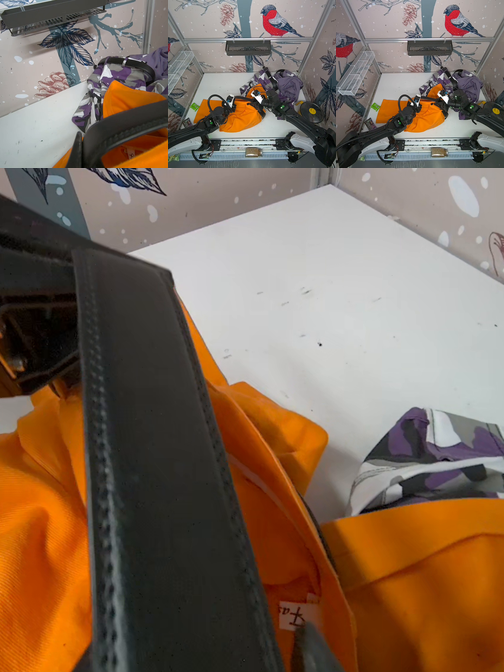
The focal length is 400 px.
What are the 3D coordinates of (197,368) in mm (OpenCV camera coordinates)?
(-16, -14, 113)

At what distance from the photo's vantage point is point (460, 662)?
0.748ft

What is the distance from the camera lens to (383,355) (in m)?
0.470

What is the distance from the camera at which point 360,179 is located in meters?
0.735

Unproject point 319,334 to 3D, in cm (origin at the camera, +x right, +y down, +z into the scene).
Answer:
(7.9, -9.7, 49.3)

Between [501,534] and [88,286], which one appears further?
[501,534]

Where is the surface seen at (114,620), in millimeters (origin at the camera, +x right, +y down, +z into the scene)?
(-23, 31, 65)

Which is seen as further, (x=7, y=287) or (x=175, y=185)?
(x=175, y=185)

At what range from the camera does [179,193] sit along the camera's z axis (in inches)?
26.35

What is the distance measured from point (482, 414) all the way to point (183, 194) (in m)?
0.557

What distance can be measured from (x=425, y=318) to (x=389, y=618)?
1.194 ft

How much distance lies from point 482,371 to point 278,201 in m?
0.512

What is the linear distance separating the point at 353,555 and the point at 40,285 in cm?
23.5

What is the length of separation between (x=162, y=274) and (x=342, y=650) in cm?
20.7

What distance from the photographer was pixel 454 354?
1.545 feet

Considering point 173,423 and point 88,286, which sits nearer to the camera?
point 173,423

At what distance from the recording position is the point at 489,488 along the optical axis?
11.02 inches

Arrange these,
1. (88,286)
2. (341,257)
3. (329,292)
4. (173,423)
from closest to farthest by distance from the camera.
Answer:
(173,423) < (88,286) < (329,292) < (341,257)

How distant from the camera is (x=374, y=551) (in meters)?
0.267

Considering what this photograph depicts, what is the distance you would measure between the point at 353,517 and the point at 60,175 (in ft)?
1.970

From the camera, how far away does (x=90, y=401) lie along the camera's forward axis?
0.303 ft

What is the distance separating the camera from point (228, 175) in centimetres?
69.5

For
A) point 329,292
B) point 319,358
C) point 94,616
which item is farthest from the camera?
point 329,292
